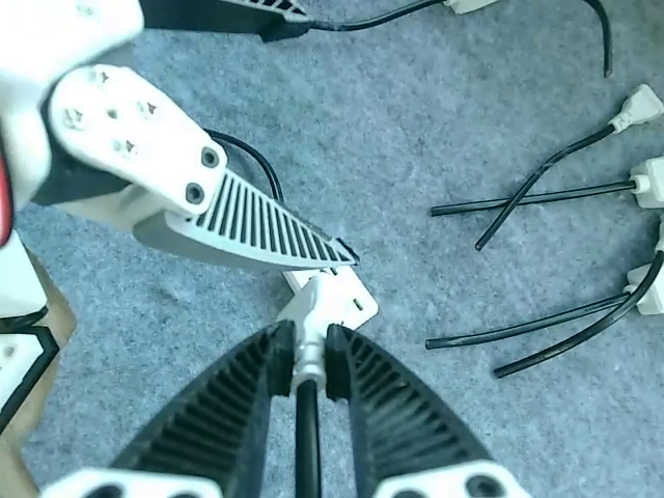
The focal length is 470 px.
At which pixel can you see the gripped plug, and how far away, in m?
(309, 358), 0.122 m

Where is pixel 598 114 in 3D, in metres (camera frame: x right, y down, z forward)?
(0.169, -0.090, 0.312)

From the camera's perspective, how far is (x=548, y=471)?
0.830ft

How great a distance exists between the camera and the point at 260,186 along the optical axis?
0.262 metres

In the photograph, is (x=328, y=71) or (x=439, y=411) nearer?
(x=439, y=411)

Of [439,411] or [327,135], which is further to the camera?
[327,135]

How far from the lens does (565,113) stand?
308mm

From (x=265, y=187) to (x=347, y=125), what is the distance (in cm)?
6.3

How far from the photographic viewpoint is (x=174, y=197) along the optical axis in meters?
0.124

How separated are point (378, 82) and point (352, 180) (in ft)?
0.220

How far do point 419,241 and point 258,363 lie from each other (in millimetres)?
176

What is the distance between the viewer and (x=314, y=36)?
0.946 feet

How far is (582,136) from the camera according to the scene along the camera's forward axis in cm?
30.6

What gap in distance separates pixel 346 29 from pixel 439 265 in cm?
15.8

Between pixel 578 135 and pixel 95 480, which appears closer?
pixel 95 480

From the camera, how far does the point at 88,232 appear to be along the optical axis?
9.46 inches

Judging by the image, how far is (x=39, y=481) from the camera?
212mm

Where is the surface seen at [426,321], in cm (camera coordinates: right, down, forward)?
(4.6, 4.0, 26.0)
